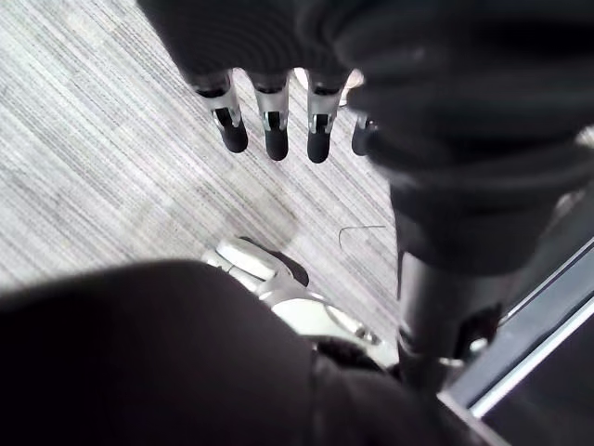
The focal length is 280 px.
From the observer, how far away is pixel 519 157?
0.054 metres

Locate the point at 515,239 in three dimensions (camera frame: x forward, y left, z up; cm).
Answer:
(6.4, -4.8, -0.2)

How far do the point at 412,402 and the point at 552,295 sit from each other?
0.602 meters

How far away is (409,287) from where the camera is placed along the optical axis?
8.3 cm

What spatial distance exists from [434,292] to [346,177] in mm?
519

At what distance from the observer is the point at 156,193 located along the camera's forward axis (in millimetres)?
563

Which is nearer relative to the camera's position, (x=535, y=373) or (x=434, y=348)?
(x=434, y=348)

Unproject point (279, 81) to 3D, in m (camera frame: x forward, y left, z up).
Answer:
(0.132, 0.012, 0.070)

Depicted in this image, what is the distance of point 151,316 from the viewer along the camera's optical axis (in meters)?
0.068

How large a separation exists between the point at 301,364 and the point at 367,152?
0.055 meters

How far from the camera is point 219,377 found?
64mm

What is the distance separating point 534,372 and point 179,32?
682mm

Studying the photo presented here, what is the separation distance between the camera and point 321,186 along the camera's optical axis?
578 mm

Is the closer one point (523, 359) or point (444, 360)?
point (444, 360)

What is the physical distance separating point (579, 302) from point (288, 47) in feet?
2.224

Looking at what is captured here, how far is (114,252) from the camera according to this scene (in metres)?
0.570

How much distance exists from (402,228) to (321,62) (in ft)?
0.160

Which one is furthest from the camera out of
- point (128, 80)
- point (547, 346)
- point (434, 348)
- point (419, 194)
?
point (128, 80)

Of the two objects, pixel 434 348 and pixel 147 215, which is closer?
pixel 434 348

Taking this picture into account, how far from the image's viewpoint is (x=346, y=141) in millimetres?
572

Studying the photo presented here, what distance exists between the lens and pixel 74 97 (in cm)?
53.4

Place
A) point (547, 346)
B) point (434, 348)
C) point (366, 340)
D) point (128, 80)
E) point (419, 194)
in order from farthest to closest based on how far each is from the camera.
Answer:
point (128, 80) > point (547, 346) > point (366, 340) > point (434, 348) > point (419, 194)

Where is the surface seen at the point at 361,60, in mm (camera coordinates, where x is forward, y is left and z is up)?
(56, -11, 34)
